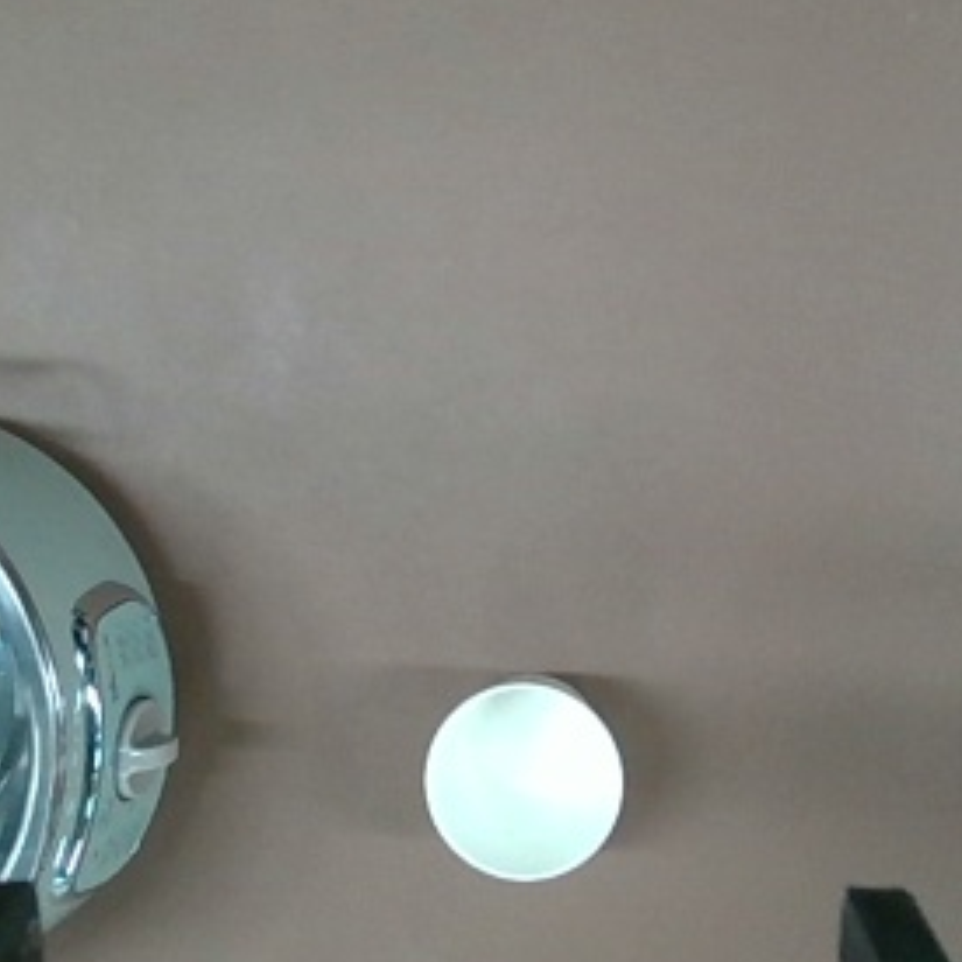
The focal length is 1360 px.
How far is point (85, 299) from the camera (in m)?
0.621
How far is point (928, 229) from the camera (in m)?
0.600
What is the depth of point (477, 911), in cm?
61.1
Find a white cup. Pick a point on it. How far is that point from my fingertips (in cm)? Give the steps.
Where the fingertips would meet: at (440, 961), depth ≈ 16.4 cm
White cup: at (526, 767), depth ≈ 53.1 cm
Ahead = object depth - fingertip depth = 53.1 - 16.4 = 36.7 cm
Right of the fingertips ≈ 1.1 cm
Down from the fingertips ≈ 6.3 cm
Total distance = √(ahead² + right² + down²) = √(36.7² + 1.1² + 6.3²) = 37.3 cm
